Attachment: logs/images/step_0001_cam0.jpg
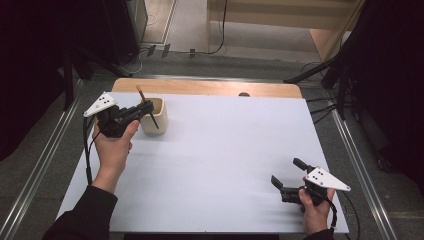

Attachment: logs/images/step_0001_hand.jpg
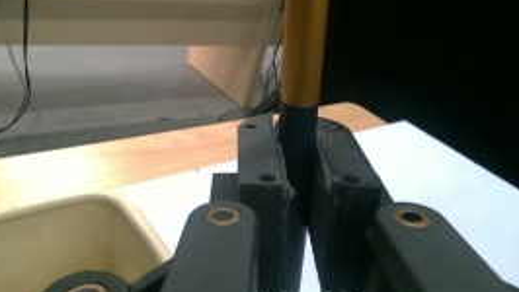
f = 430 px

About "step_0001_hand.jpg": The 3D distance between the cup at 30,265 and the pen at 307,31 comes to 0.19 m.
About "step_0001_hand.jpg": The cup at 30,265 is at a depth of 0.20 m.
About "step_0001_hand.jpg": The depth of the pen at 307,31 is 0.09 m.
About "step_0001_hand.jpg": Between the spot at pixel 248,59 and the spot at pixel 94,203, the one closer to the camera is the spot at pixel 94,203.
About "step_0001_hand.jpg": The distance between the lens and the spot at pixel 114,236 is 0.22 m.
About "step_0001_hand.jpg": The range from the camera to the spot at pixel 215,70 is 2.26 m.
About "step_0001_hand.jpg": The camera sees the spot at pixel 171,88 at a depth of 2.16 m.
